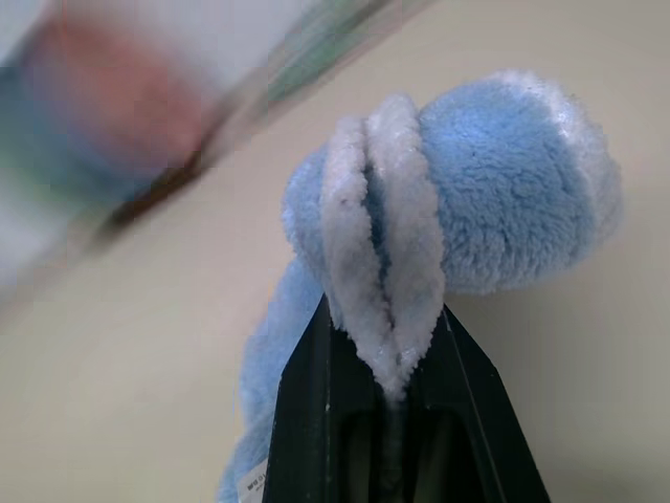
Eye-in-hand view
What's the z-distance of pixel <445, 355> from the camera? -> About 2.4 inches.
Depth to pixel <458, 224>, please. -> About 2.9 inches.
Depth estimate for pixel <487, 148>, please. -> About 3.0 inches.
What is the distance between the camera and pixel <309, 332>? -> About 2.6 inches.
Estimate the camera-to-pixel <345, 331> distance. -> About 2.5 inches.
